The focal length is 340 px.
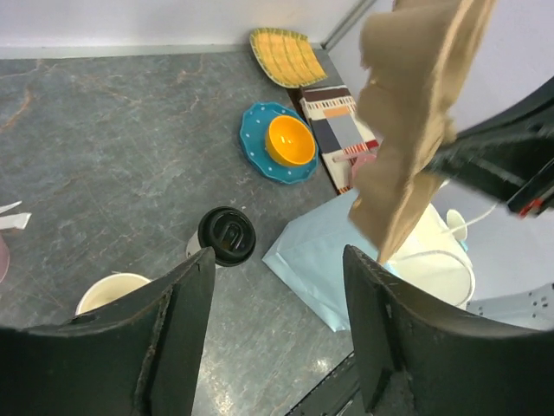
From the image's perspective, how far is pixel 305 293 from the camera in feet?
2.061

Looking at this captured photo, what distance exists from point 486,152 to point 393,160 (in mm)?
99

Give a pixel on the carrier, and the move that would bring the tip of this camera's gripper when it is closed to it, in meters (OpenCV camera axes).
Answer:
(415,120), offset (0.068, -0.062, 0.018)

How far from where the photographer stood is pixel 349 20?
3.102 feet

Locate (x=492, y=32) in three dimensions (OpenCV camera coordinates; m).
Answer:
(0.460, -0.387, 0.735)

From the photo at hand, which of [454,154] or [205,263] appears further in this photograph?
[454,154]

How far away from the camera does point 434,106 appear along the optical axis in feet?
0.511

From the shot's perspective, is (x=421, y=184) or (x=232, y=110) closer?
(x=421, y=184)

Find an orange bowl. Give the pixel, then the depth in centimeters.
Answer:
[290, 140], 73.1 centimeters

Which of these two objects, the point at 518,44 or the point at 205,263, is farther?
the point at 518,44

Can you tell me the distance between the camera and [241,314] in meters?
0.583

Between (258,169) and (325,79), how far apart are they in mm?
417

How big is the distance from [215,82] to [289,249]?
0.404m

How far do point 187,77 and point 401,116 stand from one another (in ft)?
2.030

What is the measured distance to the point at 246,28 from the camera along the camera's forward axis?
0.785 meters

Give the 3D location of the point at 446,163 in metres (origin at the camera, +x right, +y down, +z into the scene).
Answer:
(0.129, -0.036, 0.266)

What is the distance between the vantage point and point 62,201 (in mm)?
495

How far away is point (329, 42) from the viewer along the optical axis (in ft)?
3.325

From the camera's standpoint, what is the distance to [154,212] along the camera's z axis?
563 mm
